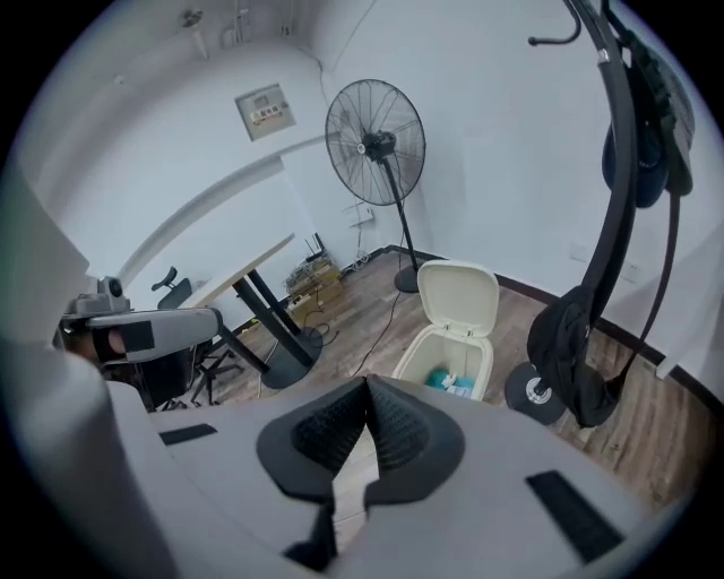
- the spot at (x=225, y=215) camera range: 1.51 m.
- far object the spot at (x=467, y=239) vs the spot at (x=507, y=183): The spot at (x=467, y=239).
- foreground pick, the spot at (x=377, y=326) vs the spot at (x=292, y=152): The spot at (x=377, y=326).
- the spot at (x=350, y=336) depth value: 1.28 m.
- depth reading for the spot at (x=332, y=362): 1.14 m.
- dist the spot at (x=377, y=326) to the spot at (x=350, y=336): 0.22 m.
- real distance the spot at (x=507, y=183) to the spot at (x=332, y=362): 1.56 m.
